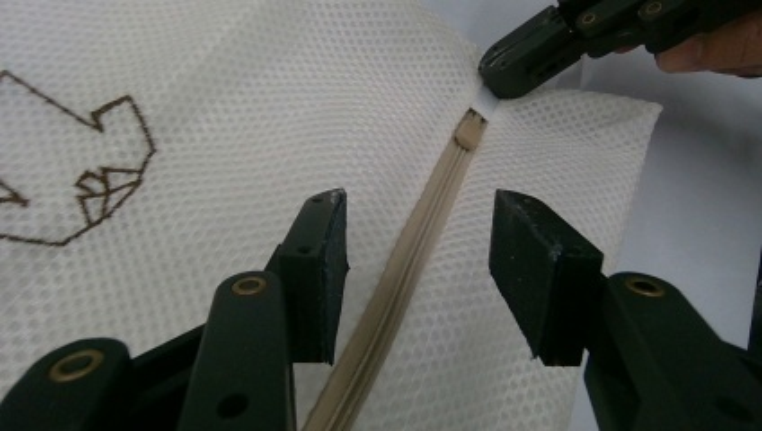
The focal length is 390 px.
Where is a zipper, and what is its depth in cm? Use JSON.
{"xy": [432, 207], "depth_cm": 15.9}
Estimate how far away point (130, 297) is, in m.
0.102
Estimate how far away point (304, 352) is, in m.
0.078
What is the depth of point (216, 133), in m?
0.148
